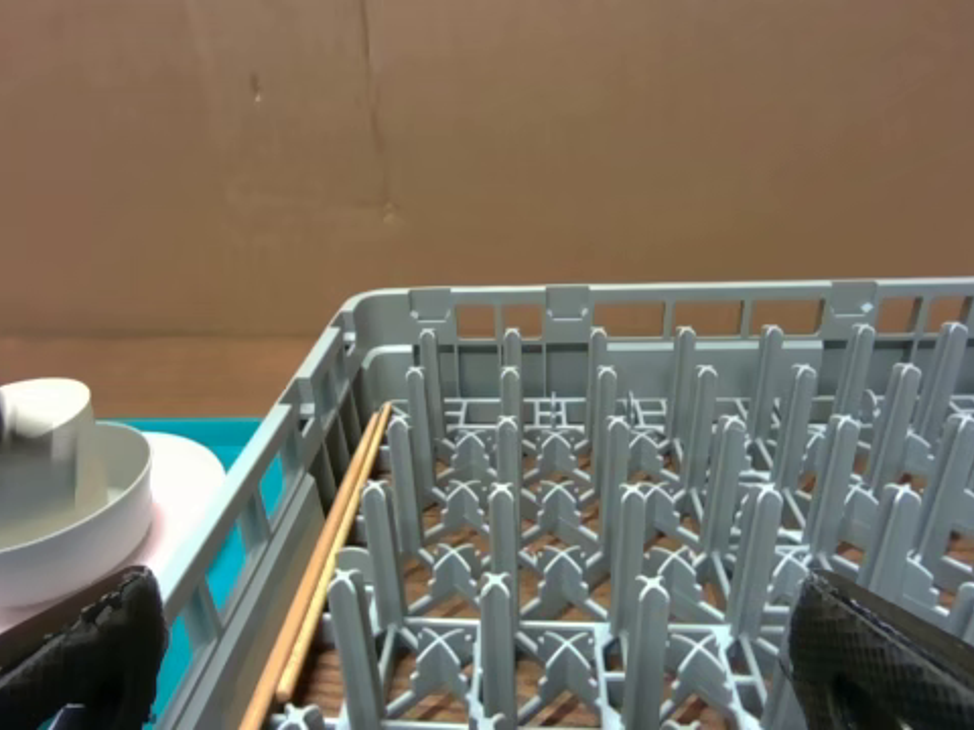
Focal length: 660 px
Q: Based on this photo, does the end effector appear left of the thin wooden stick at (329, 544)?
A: no
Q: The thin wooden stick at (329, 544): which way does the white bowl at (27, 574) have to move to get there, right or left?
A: right
